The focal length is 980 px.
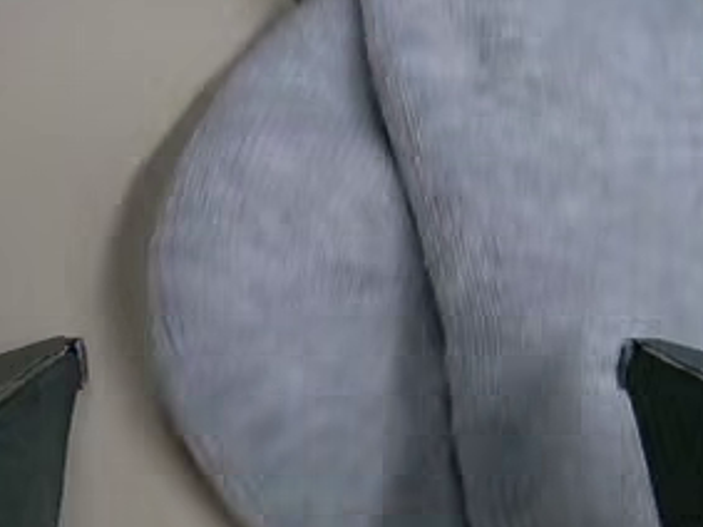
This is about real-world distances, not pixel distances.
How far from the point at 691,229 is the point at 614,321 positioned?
0.028m

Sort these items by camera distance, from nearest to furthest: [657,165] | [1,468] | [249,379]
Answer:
1. [1,468]
2. [249,379]
3. [657,165]

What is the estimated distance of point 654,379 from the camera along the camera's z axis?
0.100 metres

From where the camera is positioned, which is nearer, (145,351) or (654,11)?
(145,351)

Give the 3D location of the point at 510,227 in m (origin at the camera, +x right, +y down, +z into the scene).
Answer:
(0.020, -0.005, 0.123)

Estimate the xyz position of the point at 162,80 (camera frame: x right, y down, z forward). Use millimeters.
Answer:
(-25, -24, 126)

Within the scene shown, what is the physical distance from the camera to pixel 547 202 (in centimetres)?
13.0

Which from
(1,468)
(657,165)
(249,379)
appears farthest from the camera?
(657,165)

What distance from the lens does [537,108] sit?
0.454 feet

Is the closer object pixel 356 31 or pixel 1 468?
pixel 1 468

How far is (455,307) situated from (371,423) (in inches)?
0.68

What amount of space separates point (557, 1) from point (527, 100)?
1.05 inches

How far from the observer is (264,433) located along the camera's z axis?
102 millimetres

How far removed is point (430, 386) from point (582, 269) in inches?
1.10

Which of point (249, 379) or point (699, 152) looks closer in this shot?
point (249, 379)

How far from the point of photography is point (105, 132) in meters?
0.118

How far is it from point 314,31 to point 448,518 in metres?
0.064

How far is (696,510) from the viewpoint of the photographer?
0.292 feet

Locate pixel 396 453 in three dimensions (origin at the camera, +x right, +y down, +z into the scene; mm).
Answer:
(5, 21, 108)

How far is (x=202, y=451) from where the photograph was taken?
0.099 m

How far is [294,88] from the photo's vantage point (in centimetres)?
12.1

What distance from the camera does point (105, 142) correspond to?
0.117 metres
